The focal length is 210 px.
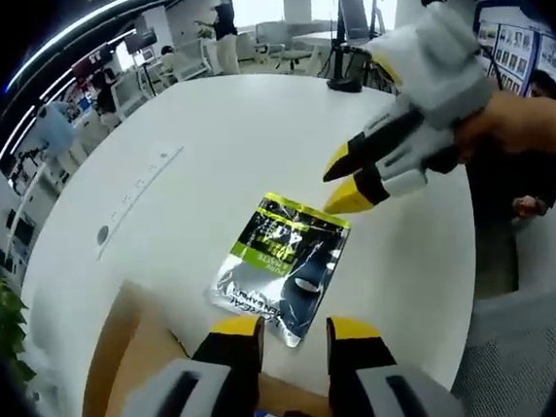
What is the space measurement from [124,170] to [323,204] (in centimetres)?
47.2

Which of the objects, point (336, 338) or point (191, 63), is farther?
point (191, 63)

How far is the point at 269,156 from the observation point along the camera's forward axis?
1.096 ft

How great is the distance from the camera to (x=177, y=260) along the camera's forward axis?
24.3 centimetres

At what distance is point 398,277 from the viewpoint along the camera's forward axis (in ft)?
0.64

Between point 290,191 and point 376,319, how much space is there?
197mm

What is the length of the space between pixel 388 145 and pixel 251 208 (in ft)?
0.61

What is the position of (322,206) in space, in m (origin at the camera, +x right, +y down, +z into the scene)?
(0.058, -0.003, 0.264)

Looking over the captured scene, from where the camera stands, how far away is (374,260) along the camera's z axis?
0.698 ft

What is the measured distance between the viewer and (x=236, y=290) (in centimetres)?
21.3

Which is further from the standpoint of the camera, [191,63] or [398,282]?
[191,63]

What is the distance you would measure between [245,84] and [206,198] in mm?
488

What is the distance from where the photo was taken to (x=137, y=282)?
0.755 feet

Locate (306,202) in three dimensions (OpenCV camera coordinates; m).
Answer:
(0.038, -0.008, 0.271)

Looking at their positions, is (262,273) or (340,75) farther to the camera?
(340,75)

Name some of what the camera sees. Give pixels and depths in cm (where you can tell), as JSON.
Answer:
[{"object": "monitor stand", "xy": [345, 76]}, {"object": "round white table", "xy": [228, 134], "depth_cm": 39.5}, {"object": "open brown cardboard shoe box", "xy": [121, 358]}]

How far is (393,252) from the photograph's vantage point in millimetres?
215

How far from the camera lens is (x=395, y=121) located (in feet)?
0.47
